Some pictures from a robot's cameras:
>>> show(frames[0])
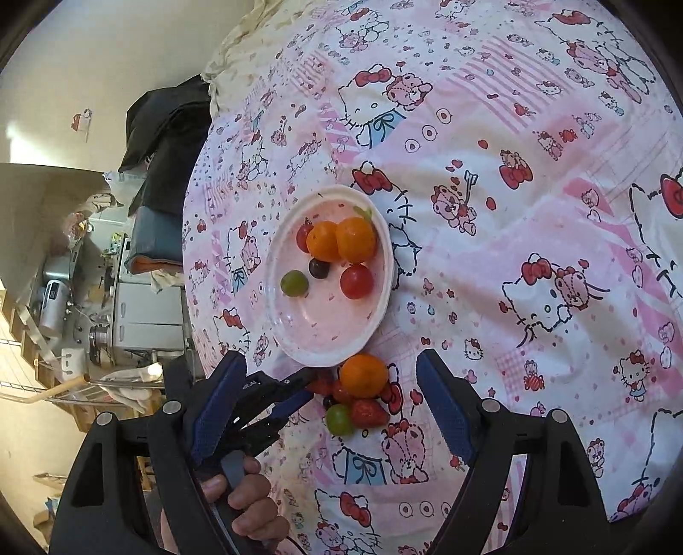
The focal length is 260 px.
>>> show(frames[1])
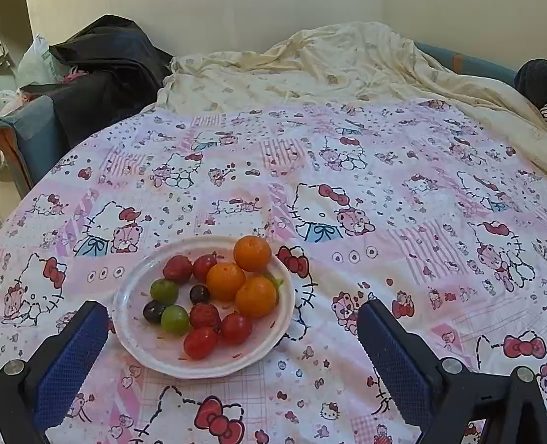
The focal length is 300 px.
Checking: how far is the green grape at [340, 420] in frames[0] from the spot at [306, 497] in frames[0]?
approx 5.0 inches

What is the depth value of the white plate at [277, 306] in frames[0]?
Looks like 13.4 inches.

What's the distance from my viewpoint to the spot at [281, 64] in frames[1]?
The camera is 50.7 inches from the spot at [281, 64] in frames[1].

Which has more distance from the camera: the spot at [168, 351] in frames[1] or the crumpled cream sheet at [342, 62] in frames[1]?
It would be the crumpled cream sheet at [342, 62] in frames[1].

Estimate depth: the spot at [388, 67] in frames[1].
About 46.3 inches from the camera.

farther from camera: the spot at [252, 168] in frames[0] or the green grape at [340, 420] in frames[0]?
The spot at [252, 168] in frames[0] is more distant.

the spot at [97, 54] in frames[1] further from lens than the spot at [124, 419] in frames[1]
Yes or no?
yes

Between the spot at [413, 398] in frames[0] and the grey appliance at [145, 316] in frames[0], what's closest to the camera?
The spot at [413, 398] in frames[0].

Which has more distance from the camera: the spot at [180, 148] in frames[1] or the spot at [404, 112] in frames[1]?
The more distant is the spot at [404, 112] in frames[1].

